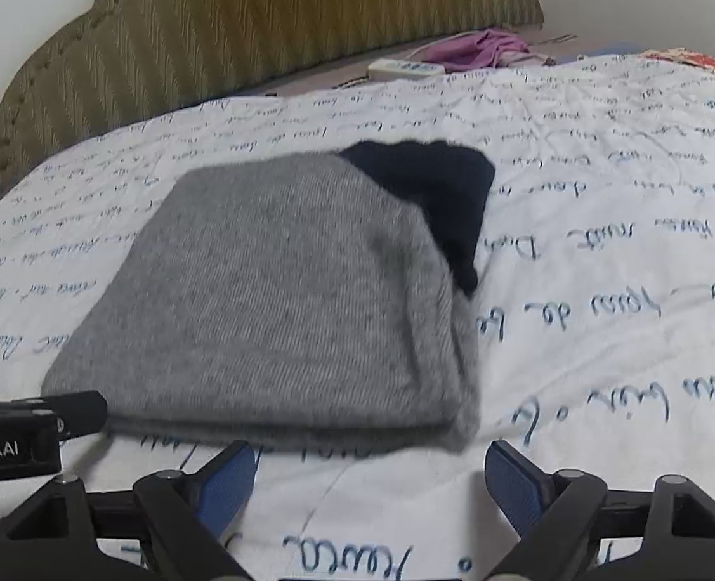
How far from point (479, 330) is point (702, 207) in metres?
0.214

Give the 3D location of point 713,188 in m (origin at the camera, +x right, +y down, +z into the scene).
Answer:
(0.280, -0.089, 0.294)

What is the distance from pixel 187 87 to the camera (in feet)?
3.369

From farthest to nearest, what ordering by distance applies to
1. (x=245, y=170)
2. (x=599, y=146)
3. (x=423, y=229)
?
(x=599, y=146)
(x=245, y=170)
(x=423, y=229)

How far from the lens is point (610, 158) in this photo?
357 millimetres

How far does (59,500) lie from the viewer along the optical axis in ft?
0.240

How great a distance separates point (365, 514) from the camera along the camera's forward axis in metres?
0.148

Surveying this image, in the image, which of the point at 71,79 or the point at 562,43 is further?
the point at 562,43

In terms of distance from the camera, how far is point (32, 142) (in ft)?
2.714

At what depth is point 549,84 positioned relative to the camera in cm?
58.0

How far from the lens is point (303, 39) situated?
46.12 inches

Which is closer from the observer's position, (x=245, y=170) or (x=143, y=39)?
(x=245, y=170)

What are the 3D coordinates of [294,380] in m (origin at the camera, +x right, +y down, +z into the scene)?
(-0.024, 0.034, 0.176)

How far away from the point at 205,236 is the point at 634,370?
0.226 metres

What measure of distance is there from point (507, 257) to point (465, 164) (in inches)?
2.58

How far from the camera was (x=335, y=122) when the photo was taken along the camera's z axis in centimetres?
53.5

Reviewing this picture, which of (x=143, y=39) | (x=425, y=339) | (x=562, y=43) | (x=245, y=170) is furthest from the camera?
(x=562, y=43)

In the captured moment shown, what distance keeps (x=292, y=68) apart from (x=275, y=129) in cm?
75.7

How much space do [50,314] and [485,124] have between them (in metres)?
0.441

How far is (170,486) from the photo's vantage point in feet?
0.279

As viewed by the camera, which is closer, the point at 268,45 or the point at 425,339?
the point at 425,339

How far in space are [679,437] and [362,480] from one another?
12.4cm

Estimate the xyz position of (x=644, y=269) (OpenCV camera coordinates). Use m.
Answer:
(0.159, -0.015, 0.232)
